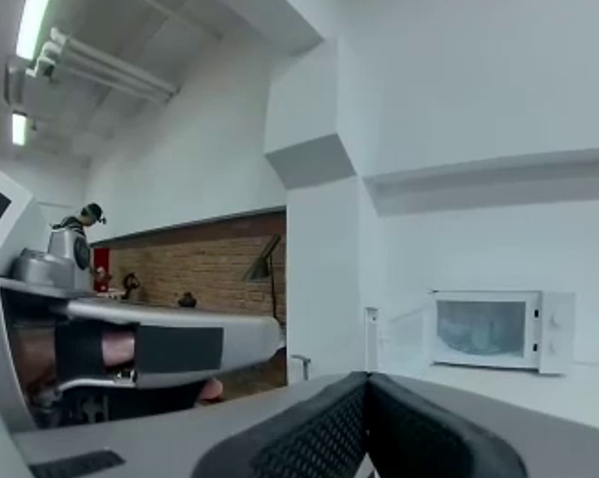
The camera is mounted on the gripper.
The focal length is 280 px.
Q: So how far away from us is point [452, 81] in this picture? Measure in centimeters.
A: 88.9 cm.
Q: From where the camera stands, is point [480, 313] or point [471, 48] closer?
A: Point [480, 313].
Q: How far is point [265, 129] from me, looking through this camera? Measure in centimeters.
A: 128.7 cm.
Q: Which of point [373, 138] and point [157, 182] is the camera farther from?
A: Point [157, 182].
